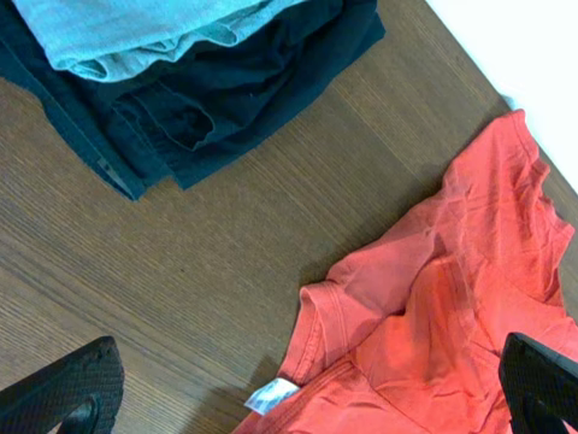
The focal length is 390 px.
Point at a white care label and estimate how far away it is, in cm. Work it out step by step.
Pixel: (279, 389)
Edges: (251, 409), (288, 382)
Size in the image = √((288 - 251)² + (409 - 382)²) = 46 px
Actual size ≈ 3.7 cm
Distance = focal length × actual size / size in the image = 390 × 3.7 / 46 = 31.4 cm
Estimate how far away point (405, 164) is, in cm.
37.9
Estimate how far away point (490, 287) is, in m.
0.413
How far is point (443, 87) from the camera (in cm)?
39.9
